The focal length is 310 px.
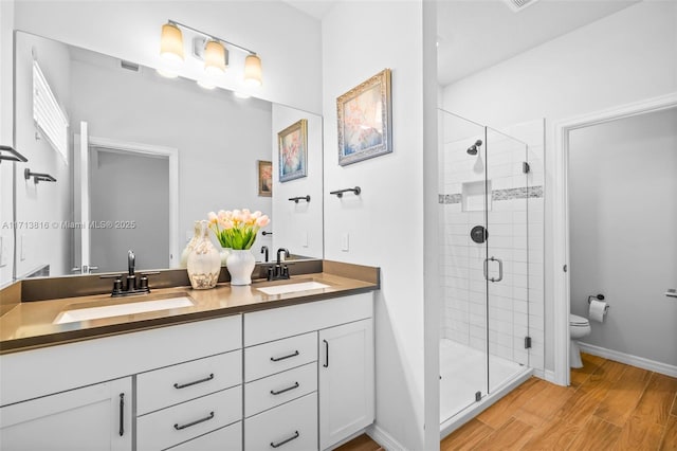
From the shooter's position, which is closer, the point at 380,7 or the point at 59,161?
the point at 59,161

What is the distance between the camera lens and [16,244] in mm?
1255

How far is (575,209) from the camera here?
10.1 ft

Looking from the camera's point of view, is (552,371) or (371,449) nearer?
(371,449)

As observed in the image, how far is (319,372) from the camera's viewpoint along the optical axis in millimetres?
1543

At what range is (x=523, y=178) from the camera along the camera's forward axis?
104 inches

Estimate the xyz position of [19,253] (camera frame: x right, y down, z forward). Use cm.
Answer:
(-130, 11, 127)

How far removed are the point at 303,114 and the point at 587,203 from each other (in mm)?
2840

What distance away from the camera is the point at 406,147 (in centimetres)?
163

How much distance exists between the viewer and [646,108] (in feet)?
6.94

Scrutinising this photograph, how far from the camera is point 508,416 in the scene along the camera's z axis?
6.65 feet

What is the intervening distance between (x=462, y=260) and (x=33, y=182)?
2.84 meters

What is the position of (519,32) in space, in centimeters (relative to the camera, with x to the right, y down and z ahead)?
(145, -154, 249)

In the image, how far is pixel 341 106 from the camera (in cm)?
205

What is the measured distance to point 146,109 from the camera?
165cm

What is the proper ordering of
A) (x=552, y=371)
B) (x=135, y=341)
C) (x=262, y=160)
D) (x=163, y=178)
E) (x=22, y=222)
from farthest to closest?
(x=552, y=371) > (x=262, y=160) > (x=163, y=178) > (x=22, y=222) > (x=135, y=341)

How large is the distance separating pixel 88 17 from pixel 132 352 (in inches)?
60.8

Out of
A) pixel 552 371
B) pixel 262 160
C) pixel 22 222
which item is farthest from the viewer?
pixel 552 371

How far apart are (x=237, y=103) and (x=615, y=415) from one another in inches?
123

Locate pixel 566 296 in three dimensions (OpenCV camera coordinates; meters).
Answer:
(1.77, 0.55, 2.42)

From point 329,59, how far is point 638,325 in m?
3.39

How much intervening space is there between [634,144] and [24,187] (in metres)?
4.20
